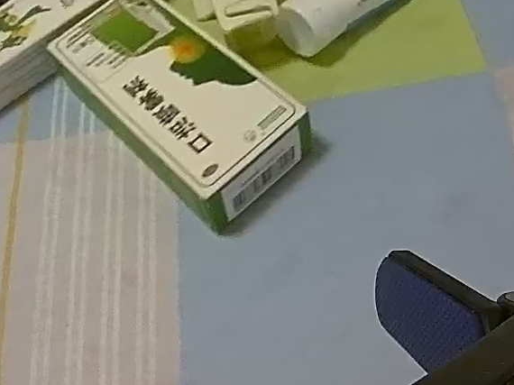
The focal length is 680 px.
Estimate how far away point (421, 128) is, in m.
0.28
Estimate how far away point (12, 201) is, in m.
0.30
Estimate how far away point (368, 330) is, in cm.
23.3
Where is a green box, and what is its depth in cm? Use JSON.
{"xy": [181, 94], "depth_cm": 27.8}
